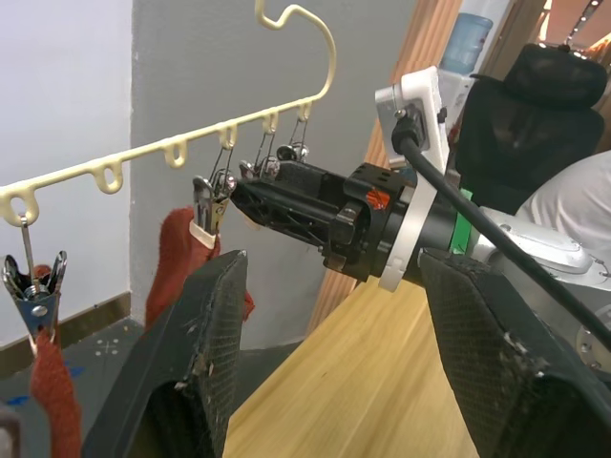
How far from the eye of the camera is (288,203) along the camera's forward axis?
18.6 centimetres

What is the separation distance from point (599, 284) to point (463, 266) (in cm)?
16.6

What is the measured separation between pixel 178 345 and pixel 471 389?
2.25 inches

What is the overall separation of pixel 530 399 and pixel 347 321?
0.424 metres

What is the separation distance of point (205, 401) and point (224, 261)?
0.113ft

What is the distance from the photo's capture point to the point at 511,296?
7.0 cm

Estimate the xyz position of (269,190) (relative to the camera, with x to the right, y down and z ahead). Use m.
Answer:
(-0.017, -0.019, 0.193)

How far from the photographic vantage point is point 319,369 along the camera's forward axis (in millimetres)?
393

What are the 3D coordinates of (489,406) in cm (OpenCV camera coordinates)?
(3.4, 3.3, 6.7)

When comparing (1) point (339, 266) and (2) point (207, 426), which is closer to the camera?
(2) point (207, 426)

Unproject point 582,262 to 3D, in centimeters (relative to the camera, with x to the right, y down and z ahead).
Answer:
(15.3, 1.9, 20.0)

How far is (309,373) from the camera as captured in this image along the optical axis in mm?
386

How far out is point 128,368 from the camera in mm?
61

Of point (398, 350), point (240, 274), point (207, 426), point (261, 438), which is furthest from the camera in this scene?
point (398, 350)

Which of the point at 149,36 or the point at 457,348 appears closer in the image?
the point at 457,348

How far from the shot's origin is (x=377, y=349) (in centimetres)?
43.9

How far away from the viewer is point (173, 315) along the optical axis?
2.73 inches

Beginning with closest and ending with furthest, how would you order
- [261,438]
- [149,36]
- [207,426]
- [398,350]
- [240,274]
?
[207,426]
[240,274]
[261,438]
[398,350]
[149,36]

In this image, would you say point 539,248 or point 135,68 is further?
point 135,68

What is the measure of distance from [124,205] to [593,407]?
113.4cm

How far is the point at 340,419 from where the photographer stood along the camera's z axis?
350mm

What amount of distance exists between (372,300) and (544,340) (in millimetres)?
473

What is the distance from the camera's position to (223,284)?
0.077 metres
